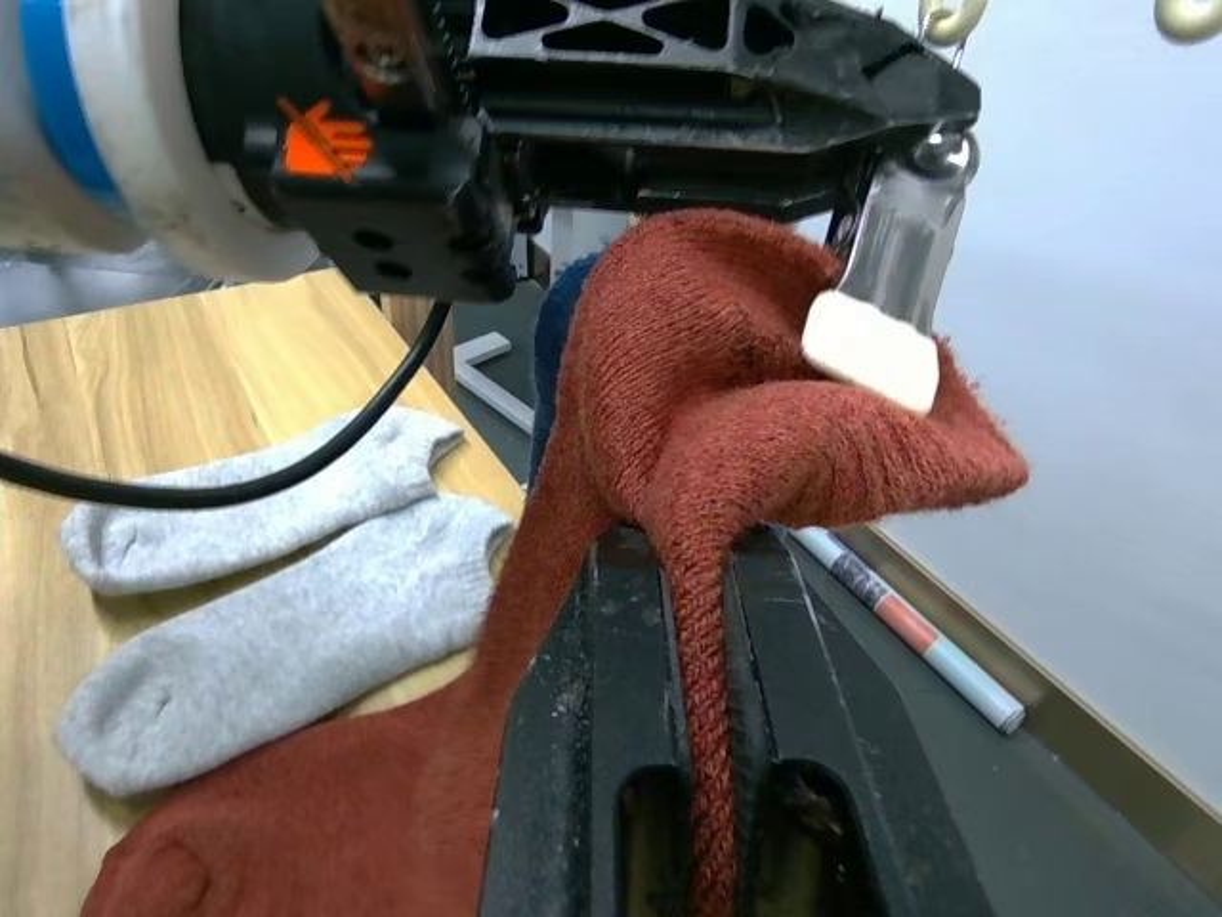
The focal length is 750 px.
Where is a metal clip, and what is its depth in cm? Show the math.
Location: (909, 218)
Edges: (883, 310), (934, 134)
Size in pixels = √((934 - 883)² + (310 - 134)²) = 183 px
Real size ≈ 2.6 cm
Depth = focal length · real size / size in pixels = 750 · 2.6 / 183 = 10.7 cm
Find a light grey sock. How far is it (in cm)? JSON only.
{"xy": [243, 669], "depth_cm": 27.5}
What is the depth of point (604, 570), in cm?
7.4
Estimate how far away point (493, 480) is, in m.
0.38
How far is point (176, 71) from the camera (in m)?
0.10
